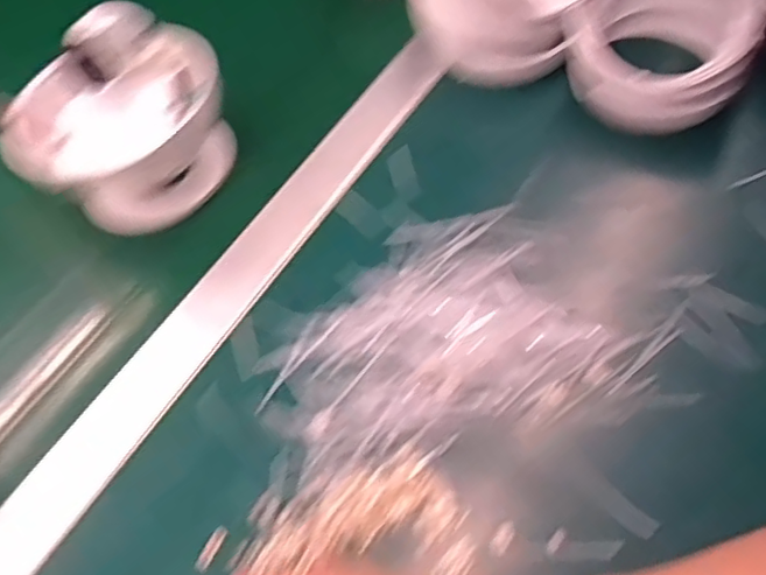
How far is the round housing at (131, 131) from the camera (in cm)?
44.6
